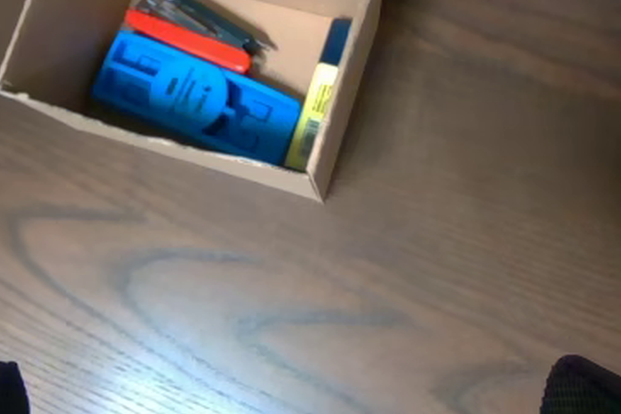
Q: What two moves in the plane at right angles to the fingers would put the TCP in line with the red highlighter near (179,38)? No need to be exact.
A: Move 0.07 m left and 0.01 m up.
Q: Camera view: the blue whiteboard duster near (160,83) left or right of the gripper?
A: Left for the blue whiteboard duster near (160,83).
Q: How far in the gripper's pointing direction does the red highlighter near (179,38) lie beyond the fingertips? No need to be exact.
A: 0.32 m ahead.
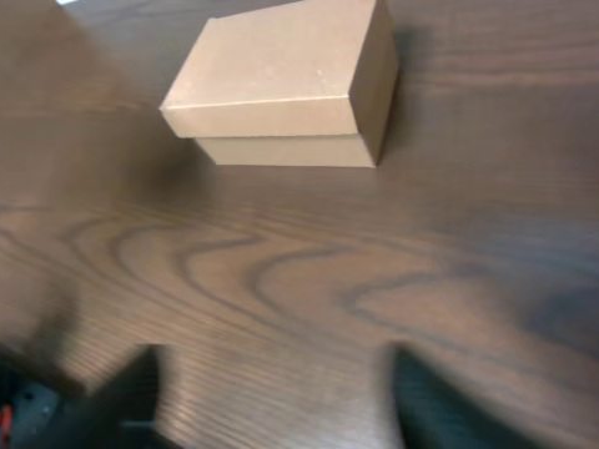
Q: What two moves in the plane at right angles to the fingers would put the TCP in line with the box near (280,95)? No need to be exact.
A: Move 0.00 m right and 0.03 m up.
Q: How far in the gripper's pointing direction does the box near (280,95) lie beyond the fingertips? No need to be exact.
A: 0.28 m ahead.
